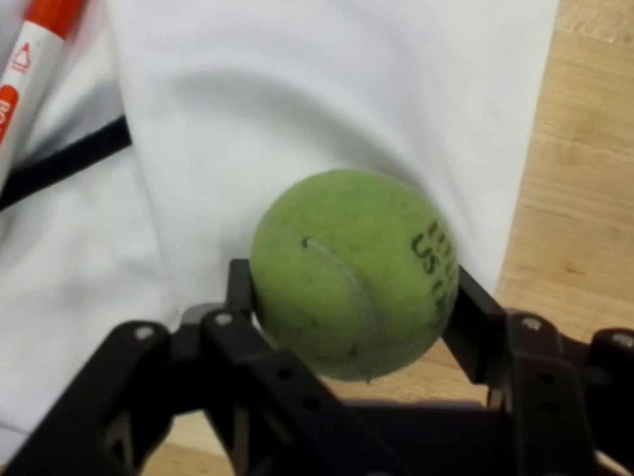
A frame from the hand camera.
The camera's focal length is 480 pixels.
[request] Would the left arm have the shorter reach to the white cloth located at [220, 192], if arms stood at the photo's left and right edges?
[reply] Yes.
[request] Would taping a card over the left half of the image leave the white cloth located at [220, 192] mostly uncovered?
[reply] No.
